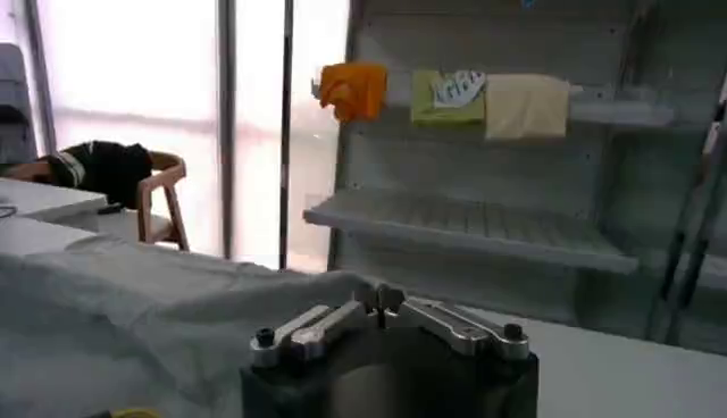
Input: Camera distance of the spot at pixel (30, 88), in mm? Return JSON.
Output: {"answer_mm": 2127}
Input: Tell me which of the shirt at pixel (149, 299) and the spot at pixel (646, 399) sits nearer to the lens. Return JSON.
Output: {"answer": "spot at pixel (646, 399)"}
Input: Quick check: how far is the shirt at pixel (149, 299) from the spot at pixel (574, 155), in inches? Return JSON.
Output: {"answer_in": 50.2}
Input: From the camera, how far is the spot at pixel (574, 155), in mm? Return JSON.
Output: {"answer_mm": 1247}
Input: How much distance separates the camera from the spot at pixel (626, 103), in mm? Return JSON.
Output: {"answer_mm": 896}
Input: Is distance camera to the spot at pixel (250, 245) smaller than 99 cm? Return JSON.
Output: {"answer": false}
